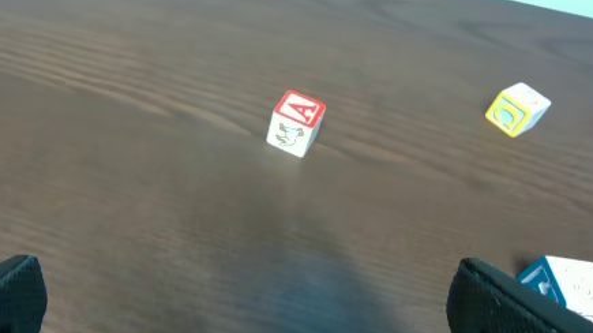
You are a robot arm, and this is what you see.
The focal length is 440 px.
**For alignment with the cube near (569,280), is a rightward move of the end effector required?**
yes

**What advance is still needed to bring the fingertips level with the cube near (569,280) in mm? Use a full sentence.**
Only counting the approach direction, the cube near (569,280) is forward of the fingertip plane by 109 mm.

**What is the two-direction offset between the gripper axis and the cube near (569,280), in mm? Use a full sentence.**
The alignment correction needed for the cube near (569,280) in the gripper frame is 180 mm to the right and 110 mm down.

